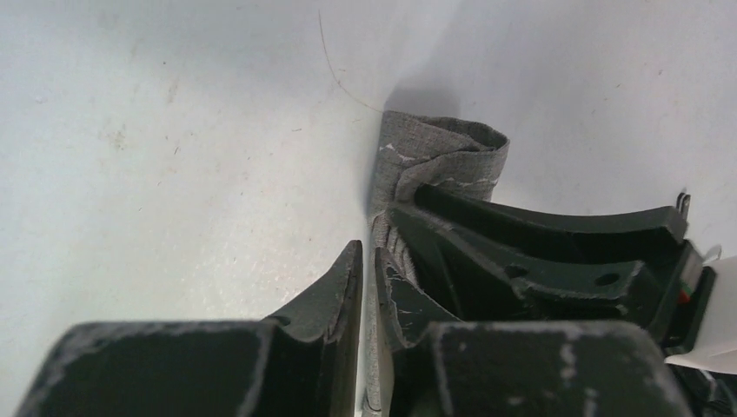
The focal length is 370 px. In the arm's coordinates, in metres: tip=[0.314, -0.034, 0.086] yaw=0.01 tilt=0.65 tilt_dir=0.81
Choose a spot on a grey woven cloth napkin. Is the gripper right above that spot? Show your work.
Grey woven cloth napkin: pixel (443, 152)
Going straight down, the gripper lands at: (303, 191)
Offset right in the picture ≈ 0.069 m
Offset up in the picture ≈ 0.022 m
Picture right, in the arm's axes = (cos(yaw), sin(yaw)) = (cos(0.01), sin(0.01)) = (1.000, 0.010)
Picture up, in the arm's axes = (-sin(yaw), cos(yaw)) = (-0.010, 1.000)
Move = offset right × picture right + offset up × picture up = 0.069 × (1.000, 0.010) + 0.022 × (-0.010, 1.000) = (0.069, 0.023) m
New position = tip + move = (0.314, -0.034) + (0.069, 0.023) = (0.383, -0.011) m
Length of the move = √(0.069² + 0.023²) = 0.073 m
Lined up (within 0.02 m)? 0.073 ≥ 0.02, so no
